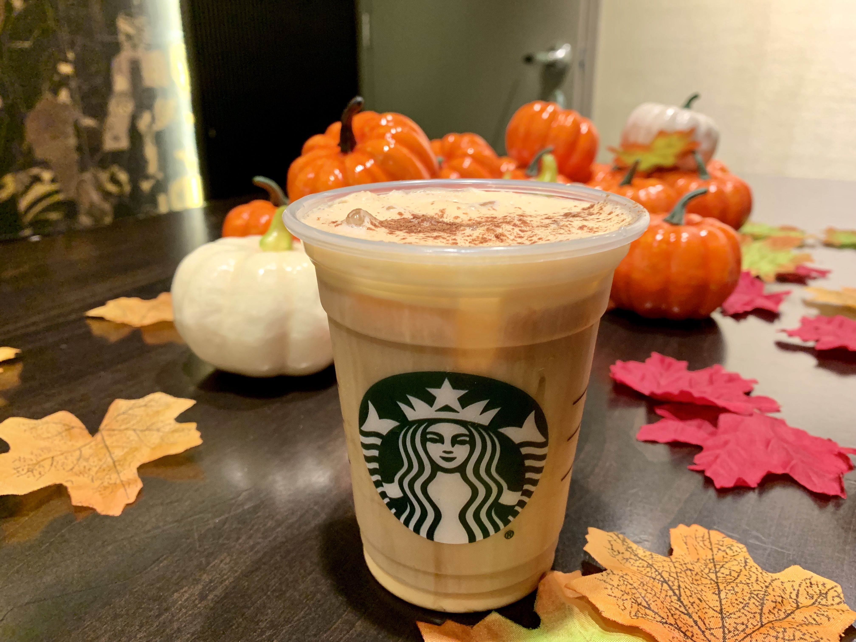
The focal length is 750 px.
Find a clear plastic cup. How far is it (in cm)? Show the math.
Pixel: (462, 392)
Endpoints: (452, 611), (472, 180)
Span in the image = √((472 - 452)² + (611 - 180)²) = 431 px
True span ≈ 11.6 cm
Depth = focal length · true span / span in the image = 750 · 11.6 / 431 = 20.2 cm
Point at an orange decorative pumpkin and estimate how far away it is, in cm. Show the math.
Pixel: (361, 152)
Endpoints: (289, 168), (428, 140)
Span in the image = √((428 - 289)² + (168 - 140)²) = 142 px
True span ≈ 8.8 cm
Depth = focal length · true span / span in the image = 750 · 8.8 / 142 = 46.5 cm
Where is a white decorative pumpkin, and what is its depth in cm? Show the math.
Pixel: (252, 306)
Endpoints: (179, 263), (331, 354)
Span in the image = √((331 - 179)² + (354 - 263)²) = 177 px
True span ≈ 8.0 cm
Depth = focal length · true span / span in the image = 750 · 8.0 / 177 = 33.9 cm
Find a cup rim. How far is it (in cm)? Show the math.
Pixel: (470, 251)
Endpoints: (285, 223), (647, 223)
Span in the image = 647 - 285 = 362 px
True span ≈ 9.0 cm
Depth = focal length · true span / span in the image = 750 · 9.0 / 362 = 18.6 cm
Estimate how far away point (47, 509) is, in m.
0.259
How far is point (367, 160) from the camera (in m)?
0.459
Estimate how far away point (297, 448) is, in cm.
29.7
